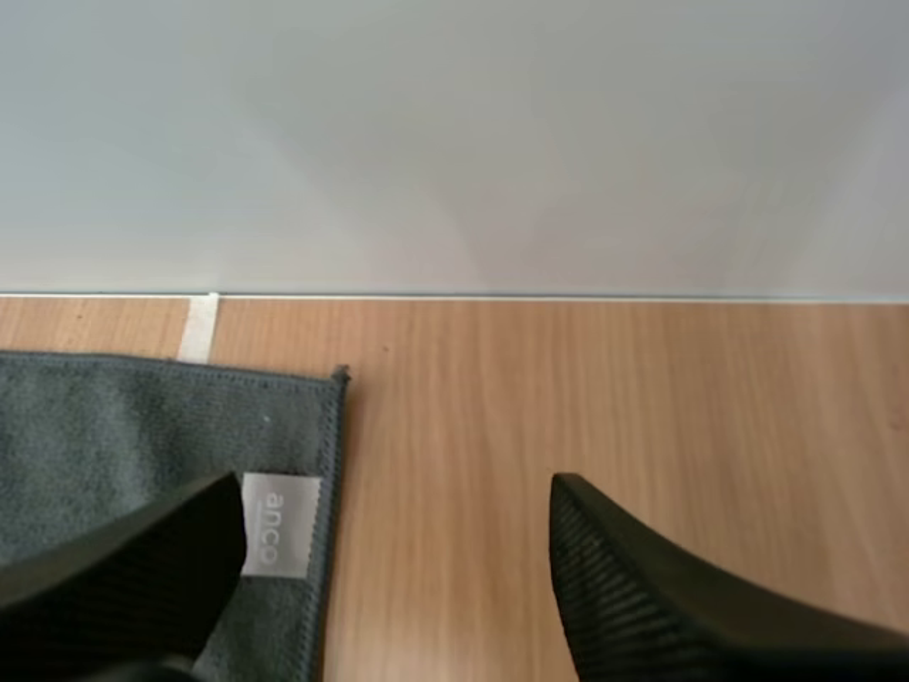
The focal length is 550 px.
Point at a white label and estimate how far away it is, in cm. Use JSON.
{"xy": [277, 523], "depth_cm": 18.0}
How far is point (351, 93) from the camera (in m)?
0.109
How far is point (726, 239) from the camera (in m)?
0.156
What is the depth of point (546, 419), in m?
0.184
